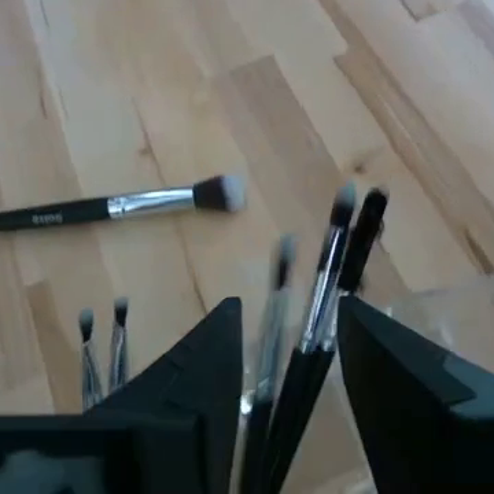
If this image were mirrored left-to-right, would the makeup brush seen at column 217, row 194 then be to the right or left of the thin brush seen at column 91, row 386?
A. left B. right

A

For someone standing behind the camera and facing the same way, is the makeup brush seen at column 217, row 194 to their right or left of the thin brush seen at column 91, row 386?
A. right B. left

A

